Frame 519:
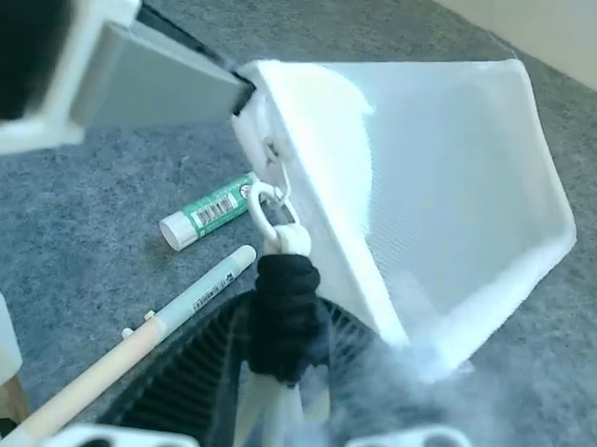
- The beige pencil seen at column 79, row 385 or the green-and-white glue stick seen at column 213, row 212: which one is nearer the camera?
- The beige pencil
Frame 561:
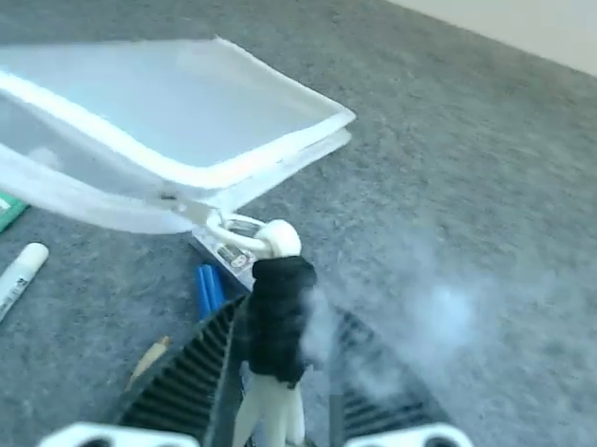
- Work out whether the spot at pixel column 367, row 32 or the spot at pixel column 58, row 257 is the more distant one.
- The spot at pixel column 367, row 32
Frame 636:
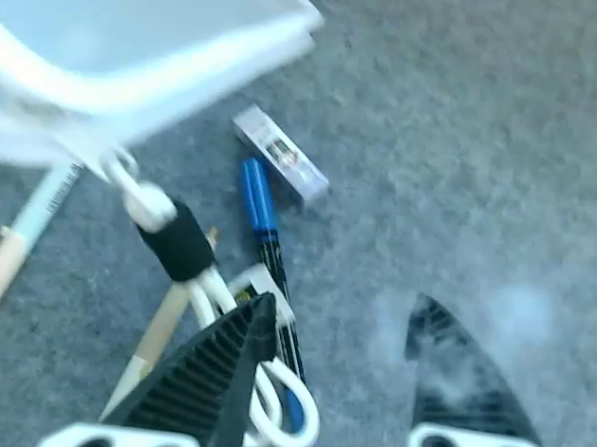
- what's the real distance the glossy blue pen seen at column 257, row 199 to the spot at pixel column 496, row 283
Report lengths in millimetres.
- 126 millimeters
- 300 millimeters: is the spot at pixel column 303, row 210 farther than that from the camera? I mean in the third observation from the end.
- No
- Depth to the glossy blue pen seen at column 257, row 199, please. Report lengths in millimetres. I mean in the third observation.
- 213 millimeters
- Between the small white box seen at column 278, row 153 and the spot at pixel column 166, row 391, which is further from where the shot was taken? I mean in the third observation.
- The small white box seen at column 278, row 153
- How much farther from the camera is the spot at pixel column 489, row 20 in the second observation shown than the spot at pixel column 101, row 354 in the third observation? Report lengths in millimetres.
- 215 millimeters
